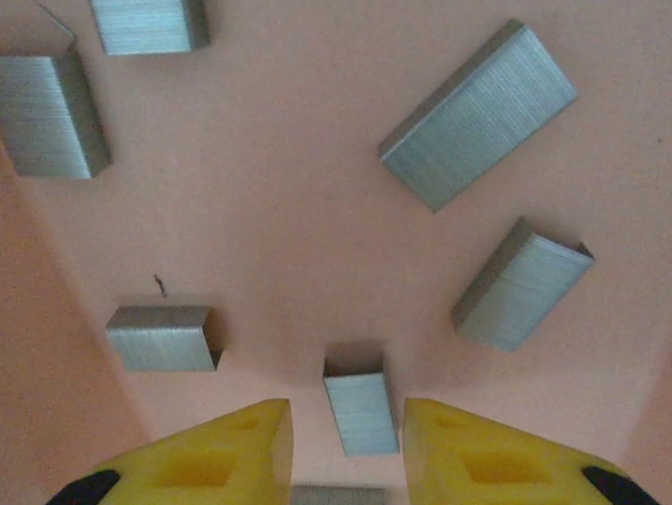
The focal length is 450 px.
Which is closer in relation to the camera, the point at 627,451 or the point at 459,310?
the point at 459,310

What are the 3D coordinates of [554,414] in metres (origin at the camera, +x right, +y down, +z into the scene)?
(0.050, 0.037, 0.103)

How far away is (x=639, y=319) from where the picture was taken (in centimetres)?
8.6

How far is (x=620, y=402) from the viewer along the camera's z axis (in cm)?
9.9

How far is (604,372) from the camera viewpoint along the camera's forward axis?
0.309 feet

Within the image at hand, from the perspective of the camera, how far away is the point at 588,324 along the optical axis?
8.7cm

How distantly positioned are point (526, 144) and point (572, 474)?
4.7 centimetres

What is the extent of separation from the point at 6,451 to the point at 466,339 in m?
0.09

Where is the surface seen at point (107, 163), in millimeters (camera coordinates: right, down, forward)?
(-37, -14, 73)

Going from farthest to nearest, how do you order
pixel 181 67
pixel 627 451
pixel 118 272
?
1. pixel 627 451
2. pixel 118 272
3. pixel 181 67

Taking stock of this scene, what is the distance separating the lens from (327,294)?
0.09 meters

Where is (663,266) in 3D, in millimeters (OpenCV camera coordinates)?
(58, 3, 78)

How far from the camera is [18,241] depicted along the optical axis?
0.254 feet

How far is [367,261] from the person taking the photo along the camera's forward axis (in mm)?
82

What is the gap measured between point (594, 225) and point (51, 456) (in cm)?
10.6

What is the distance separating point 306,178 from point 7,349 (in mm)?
57

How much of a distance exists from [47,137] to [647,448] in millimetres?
133

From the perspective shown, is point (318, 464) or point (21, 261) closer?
point (21, 261)

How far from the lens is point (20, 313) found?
0.08 meters

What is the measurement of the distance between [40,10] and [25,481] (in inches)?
3.02

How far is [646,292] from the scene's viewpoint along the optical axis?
82mm

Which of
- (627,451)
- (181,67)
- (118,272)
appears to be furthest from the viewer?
(627,451)

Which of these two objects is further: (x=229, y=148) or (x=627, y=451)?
(x=627, y=451)
